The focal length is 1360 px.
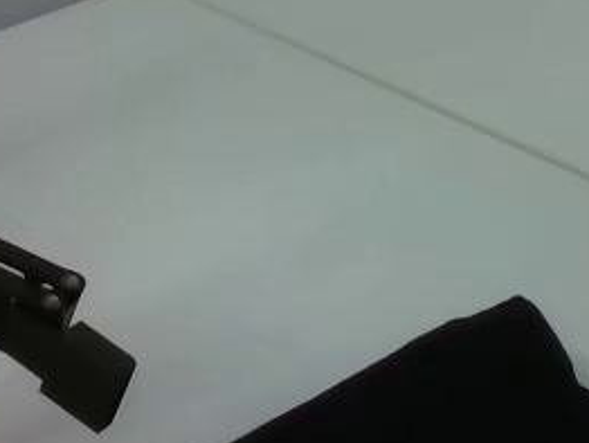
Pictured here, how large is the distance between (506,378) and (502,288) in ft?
0.187

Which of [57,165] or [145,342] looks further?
[57,165]

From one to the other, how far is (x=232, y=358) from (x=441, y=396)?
0.266 feet

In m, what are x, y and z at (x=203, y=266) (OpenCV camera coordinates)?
(-0.035, 0.017, 0.532)

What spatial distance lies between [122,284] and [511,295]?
0.152 m

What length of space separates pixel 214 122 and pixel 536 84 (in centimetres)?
15.1

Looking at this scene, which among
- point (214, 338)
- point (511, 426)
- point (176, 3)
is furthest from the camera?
point (176, 3)

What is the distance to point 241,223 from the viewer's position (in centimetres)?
55.4

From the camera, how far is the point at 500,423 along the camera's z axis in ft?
1.361

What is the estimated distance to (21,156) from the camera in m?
0.646

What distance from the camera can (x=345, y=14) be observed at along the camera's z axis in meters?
0.724

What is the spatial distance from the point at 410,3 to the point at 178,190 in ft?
0.667

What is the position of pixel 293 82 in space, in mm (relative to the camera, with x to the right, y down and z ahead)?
(-1, -68, 663)

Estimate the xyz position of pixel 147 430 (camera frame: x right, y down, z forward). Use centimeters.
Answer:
(-4.7, 6.8, 45.2)

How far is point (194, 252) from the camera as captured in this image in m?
0.542

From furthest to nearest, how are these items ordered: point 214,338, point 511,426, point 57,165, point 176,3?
point 176,3, point 57,165, point 214,338, point 511,426

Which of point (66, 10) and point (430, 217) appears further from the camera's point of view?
point (66, 10)

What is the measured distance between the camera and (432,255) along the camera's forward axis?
51.0cm

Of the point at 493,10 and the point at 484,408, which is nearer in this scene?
the point at 484,408

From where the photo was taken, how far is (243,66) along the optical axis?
2.263 feet

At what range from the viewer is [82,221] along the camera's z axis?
580 mm

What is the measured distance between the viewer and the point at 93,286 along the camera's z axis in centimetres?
53.3

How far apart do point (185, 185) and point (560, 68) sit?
182mm
